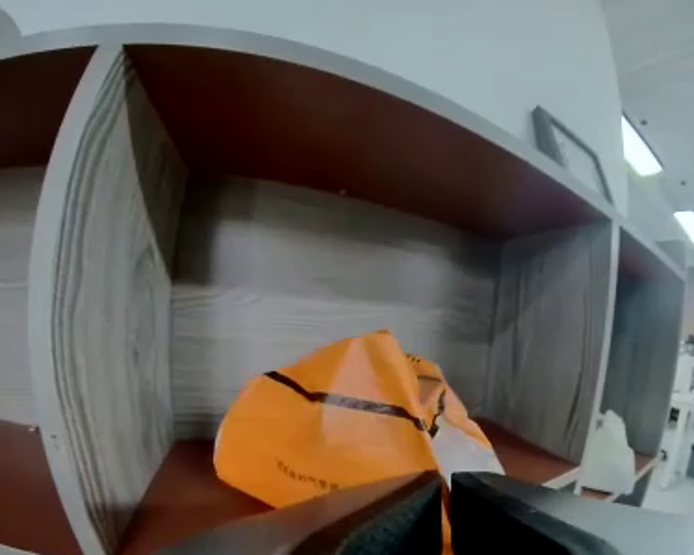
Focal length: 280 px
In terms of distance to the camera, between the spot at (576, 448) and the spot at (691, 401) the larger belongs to the spot at (691, 401).
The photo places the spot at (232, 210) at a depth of 22.5 cm.
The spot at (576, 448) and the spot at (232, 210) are 33.0 cm apart.
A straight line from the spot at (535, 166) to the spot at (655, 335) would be 36.1 cm long.
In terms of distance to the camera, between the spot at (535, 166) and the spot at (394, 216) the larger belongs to the spot at (394, 216).
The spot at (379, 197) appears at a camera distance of 23.7 cm.
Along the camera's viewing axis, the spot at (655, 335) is 23.3 cm out.
